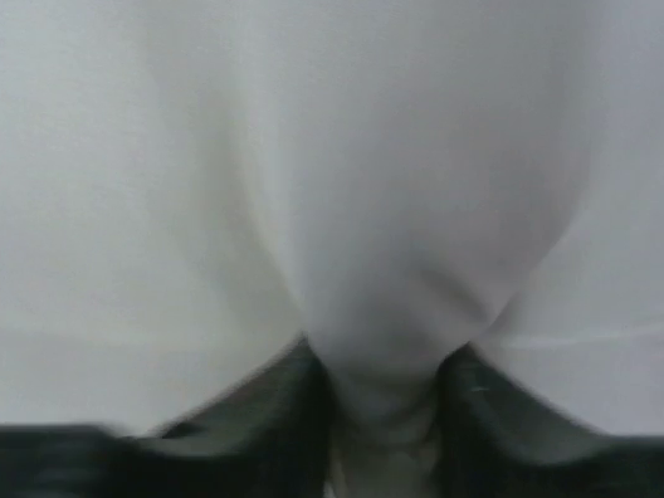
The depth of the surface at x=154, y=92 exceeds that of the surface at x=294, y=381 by 1.6 inches.
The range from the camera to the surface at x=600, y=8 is 4.8 inches.
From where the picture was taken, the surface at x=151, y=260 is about 6.1 inches away.
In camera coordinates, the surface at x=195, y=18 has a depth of 5.1 inches.
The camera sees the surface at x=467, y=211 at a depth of 5.3 inches.
